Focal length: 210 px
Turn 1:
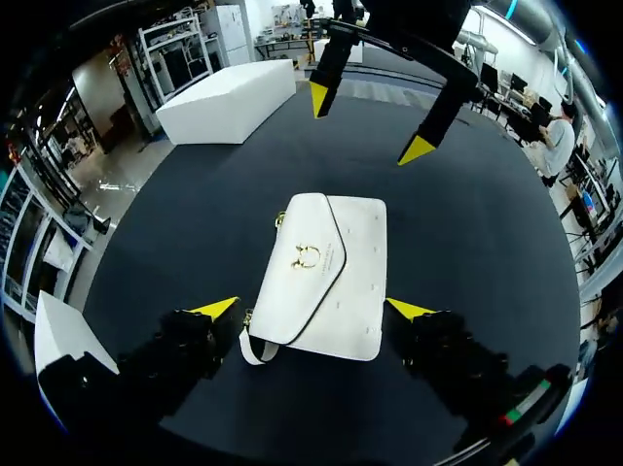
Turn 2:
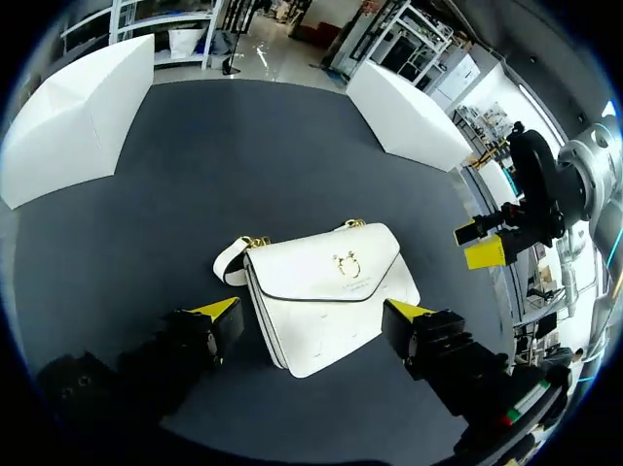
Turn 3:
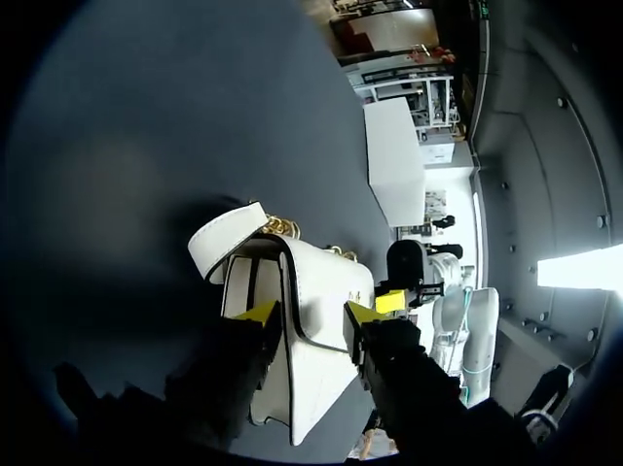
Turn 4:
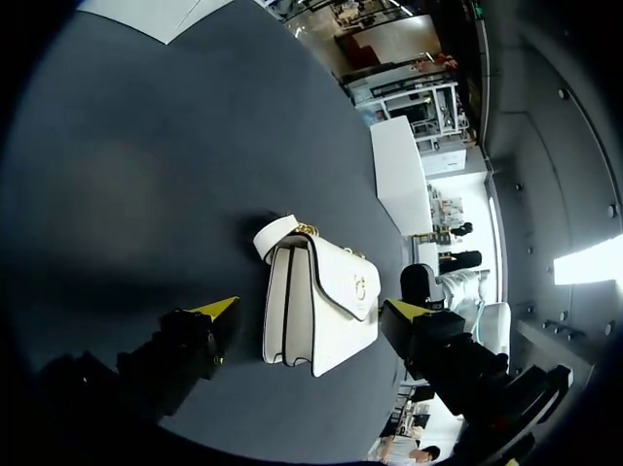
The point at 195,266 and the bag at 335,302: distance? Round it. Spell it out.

Thirteen centimetres

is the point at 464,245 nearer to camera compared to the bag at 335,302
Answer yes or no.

No

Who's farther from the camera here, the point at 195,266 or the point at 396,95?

The point at 396,95

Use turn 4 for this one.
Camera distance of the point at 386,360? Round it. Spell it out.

Fifty-five centimetres

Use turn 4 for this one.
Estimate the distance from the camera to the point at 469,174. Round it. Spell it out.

Three hundred seventy-five centimetres

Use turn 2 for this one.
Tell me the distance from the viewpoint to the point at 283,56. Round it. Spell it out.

Two hundred seventy centimetres

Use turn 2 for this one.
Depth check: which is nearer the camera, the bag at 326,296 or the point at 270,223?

The bag at 326,296

